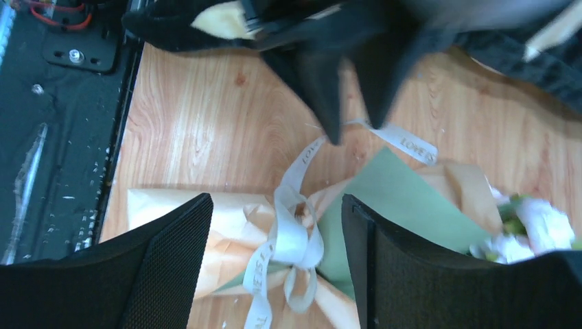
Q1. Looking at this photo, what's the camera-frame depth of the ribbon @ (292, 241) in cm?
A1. Approx. 23cm.

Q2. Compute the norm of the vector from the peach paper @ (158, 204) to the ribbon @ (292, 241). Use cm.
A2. Approx. 13cm.

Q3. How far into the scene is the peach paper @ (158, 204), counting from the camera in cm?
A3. Approx. 28cm.

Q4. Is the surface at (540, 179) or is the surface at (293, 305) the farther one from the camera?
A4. The surface at (540, 179).

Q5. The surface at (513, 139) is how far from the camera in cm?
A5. Approx. 42cm.

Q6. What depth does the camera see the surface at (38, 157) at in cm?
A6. Approx. 30cm.

